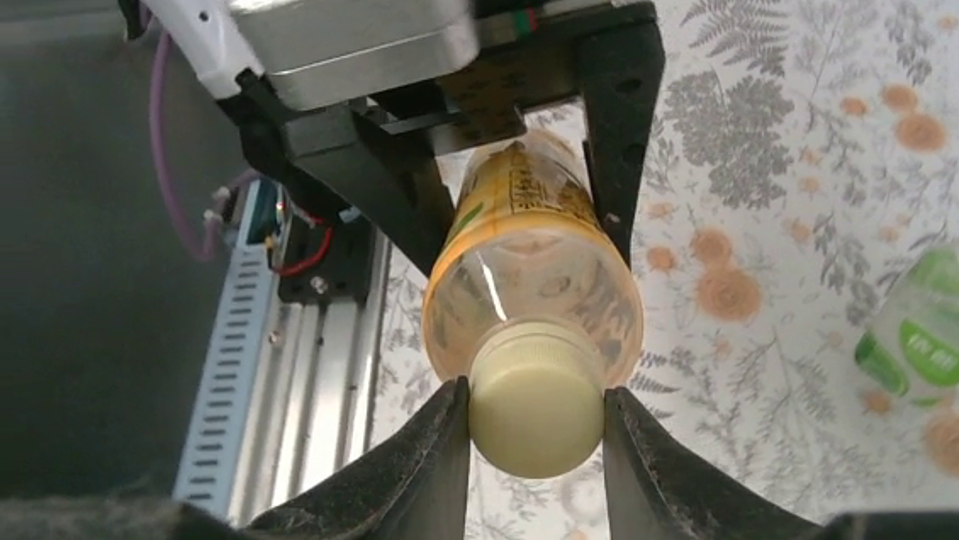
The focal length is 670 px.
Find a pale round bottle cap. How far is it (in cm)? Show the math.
Pixel: (537, 371)
Opposite edges: (536, 321), (536, 478)
Apparent size = 478 - 321 = 157 px
Actual size ≈ 3.5 cm
Distance from the camera = focal length * actual size / apparent size = 670 * 3.5 / 157 = 14.9 cm
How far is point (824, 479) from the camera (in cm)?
41.2
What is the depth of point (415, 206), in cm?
22.5
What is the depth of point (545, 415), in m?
0.145
